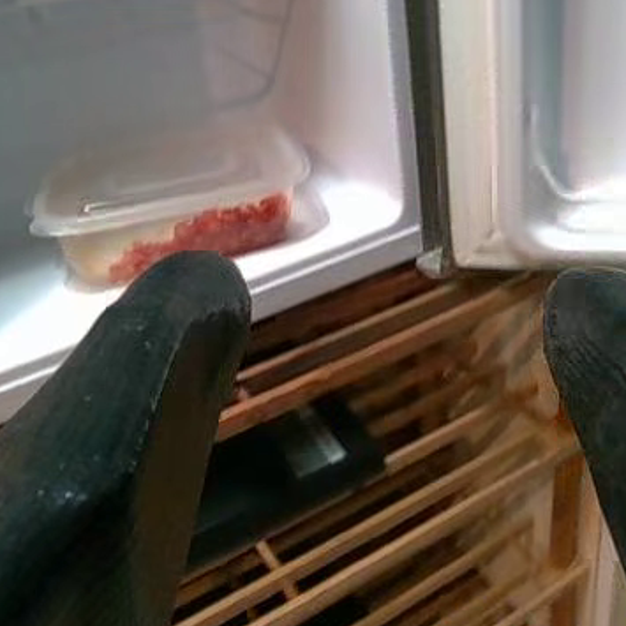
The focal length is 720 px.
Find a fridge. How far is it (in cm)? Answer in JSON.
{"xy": [549, 36], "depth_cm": 36.4}
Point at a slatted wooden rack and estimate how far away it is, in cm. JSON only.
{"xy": [505, 573], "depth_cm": 78.5}
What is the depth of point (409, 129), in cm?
46.9
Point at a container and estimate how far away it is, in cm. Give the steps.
Pixel: (126, 205)
Opposite edges: (37, 235), (307, 166)
Span in pixels = sqrt((307 - 37)^2 + (235 - 166)^2) = 279 px
Actual span ≈ 18.2 cm
Depth = focal length * actual span / span in pixels = 720 * 18.2 / 279 = 47.0 cm
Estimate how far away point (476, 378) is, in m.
0.740
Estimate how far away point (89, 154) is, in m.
0.549
